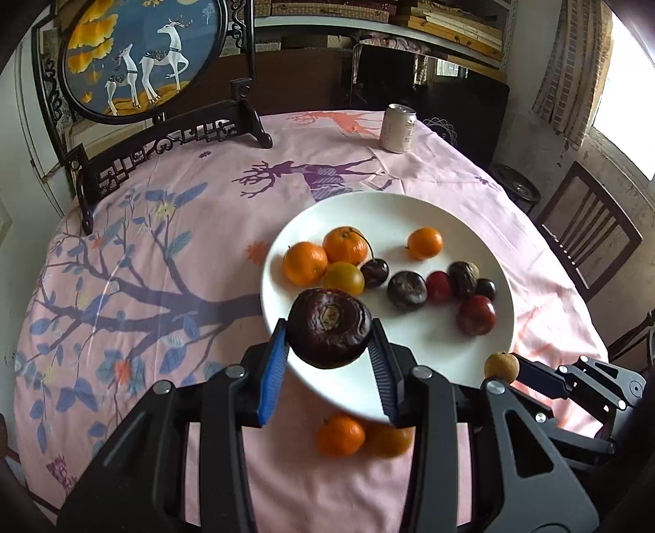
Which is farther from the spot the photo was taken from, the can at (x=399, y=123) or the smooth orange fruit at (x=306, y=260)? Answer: The can
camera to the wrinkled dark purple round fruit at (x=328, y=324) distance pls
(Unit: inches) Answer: Approx. 4.3 in
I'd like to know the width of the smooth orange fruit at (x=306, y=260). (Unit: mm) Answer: Approx. 38 mm
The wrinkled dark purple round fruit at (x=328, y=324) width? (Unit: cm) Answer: Approx. 3.8 cm
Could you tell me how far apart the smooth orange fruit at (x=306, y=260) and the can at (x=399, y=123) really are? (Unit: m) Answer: Approx. 0.348 m
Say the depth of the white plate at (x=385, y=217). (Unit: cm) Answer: Approx. 30.1 cm
